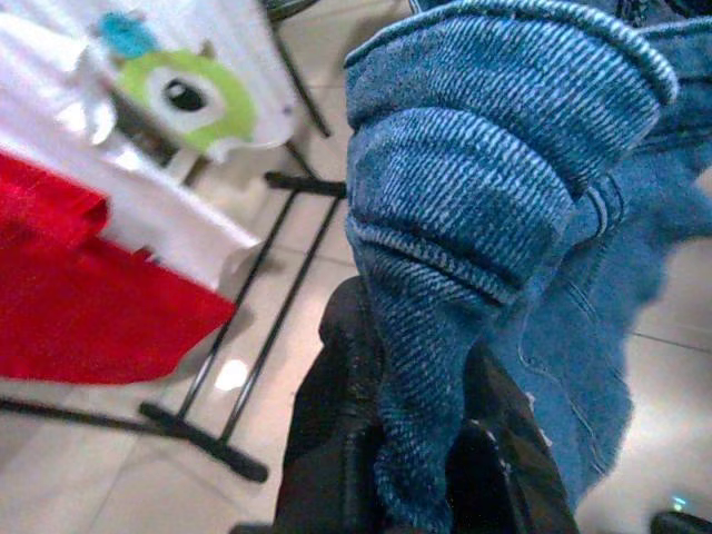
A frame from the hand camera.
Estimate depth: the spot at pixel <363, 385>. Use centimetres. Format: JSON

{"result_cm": 6.3}

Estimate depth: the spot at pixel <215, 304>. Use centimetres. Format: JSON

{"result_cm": 77.0}

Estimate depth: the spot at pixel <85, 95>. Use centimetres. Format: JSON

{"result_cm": 51.5}

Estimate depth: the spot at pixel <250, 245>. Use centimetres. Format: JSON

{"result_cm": 77.9}

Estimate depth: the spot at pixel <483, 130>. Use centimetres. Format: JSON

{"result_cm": 5.7}

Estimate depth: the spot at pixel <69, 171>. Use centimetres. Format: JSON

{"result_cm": 56.2}

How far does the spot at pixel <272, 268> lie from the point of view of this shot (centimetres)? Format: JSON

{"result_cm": 103.5}

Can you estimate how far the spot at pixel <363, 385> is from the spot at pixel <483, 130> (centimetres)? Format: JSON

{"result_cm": 3.8}

